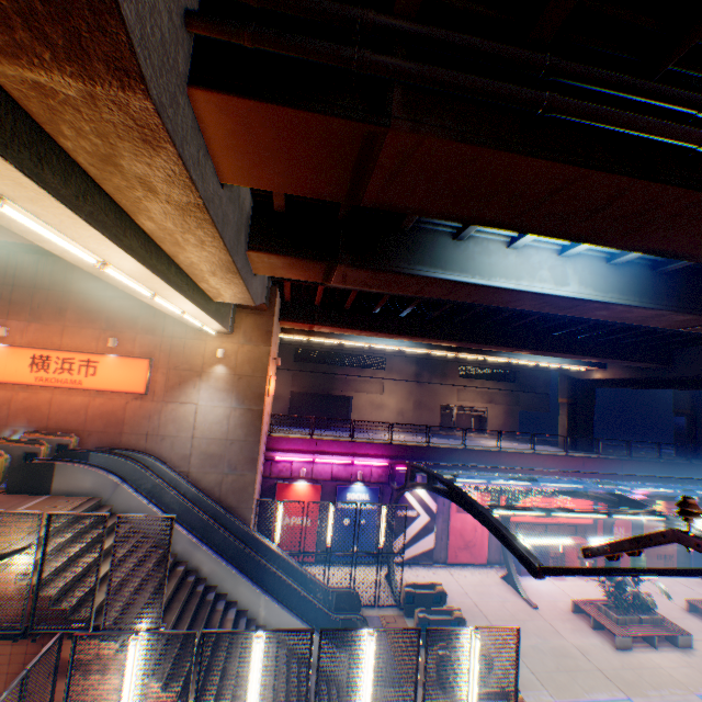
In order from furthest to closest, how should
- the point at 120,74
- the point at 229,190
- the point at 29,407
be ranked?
the point at 29,407, the point at 229,190, the point at 120,74

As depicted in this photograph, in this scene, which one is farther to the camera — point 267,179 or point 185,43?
point 267,179

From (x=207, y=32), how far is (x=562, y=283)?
10947mm

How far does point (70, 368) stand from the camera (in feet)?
50.3

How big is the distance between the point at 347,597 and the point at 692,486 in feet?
59.5

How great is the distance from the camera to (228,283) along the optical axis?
984 cm

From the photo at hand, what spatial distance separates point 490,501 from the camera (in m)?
22.5

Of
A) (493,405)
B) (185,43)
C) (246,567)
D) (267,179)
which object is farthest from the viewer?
(493,405)

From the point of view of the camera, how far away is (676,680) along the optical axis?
45.9ft

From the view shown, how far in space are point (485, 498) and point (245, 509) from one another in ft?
48.9

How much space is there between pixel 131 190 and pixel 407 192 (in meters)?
4.30

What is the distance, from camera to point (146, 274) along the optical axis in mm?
7320

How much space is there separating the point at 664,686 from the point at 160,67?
2348 centimetres

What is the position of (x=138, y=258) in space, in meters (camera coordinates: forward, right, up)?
(6.46, -3.91, 1.71)

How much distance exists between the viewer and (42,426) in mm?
15133

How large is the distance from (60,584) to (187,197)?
27.3ft

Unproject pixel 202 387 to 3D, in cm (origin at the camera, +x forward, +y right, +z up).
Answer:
(1630, -690, -171)

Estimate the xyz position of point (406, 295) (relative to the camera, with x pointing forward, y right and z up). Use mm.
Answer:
(18344, 2895, 2895)

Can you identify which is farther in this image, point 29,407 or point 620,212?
point 29,407

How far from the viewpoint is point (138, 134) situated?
387 centimetres

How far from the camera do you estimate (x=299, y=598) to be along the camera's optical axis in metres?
13.9

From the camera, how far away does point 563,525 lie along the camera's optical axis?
23.2 metres

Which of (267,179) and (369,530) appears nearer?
(267,179)
